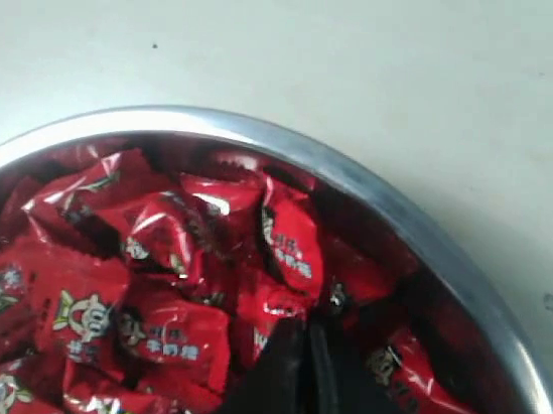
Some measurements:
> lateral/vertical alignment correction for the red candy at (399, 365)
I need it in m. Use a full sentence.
The planar move that aligns the end effector with the red candy at (399, 365) is 0.022 m to the right and 0.003 m down.
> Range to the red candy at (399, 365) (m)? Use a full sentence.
Looking through the camera, the red candy at (399, 365) is about 0.121 m away.
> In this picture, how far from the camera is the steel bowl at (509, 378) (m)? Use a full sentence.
In camera coordinates, the steel bowl has a depth of 0.104 m.
